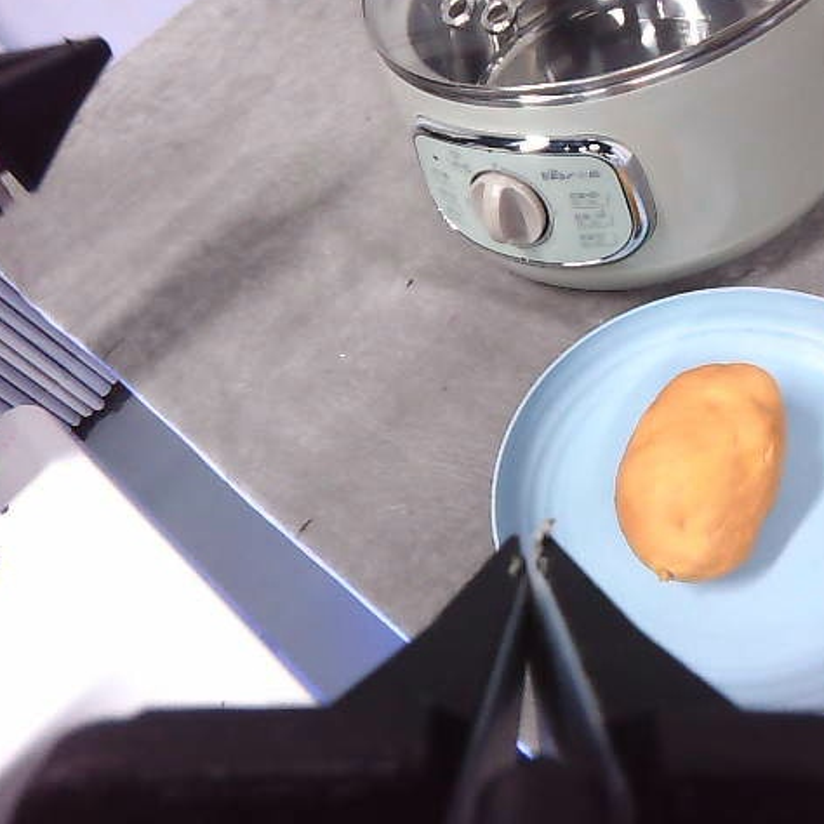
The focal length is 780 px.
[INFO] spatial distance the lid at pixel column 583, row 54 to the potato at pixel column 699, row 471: 29.8 cm
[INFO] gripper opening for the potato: 6.0 cm
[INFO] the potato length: 9.1 cm
